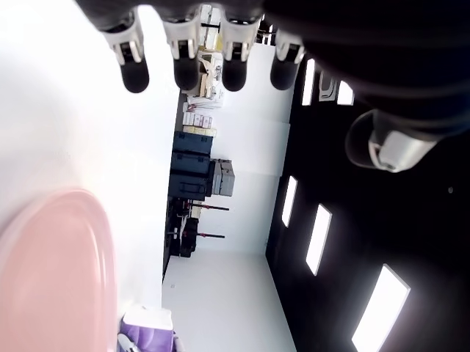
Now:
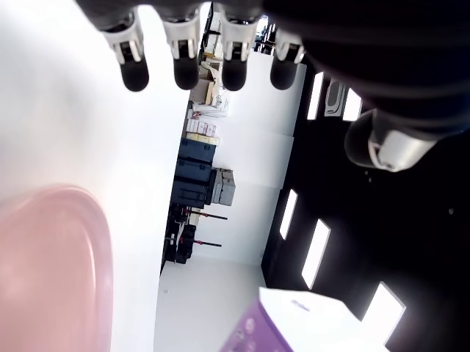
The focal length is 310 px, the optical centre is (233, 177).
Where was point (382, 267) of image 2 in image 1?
[385, 250]
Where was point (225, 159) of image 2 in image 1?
[223, 150]
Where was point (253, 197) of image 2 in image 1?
[253, 186]
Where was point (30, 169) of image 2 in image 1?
[37, 176]
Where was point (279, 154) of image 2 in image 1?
[276, 142]
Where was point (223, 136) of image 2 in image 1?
[220, 126]
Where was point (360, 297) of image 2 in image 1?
[365, 280]
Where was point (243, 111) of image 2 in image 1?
[238, 102]
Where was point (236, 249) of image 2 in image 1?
[239, 239]
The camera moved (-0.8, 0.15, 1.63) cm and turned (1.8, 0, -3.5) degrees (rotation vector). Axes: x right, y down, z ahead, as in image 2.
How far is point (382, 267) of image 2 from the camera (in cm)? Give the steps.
In image 1: (385, 250)
Lens distortion: too large to triangulate
Depth by eye ~ 207.2 cm
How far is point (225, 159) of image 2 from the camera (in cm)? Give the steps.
In image 1: (223, 150)
Lens distortion: small
Without the rotation = (223, 150) rotated by (-1.8, 0, 3.5) degrees = (224, 159)
Shift in x = 224 - 225 = -1 px, too small to triangulate
Depth by eye ~ 390.3 cm
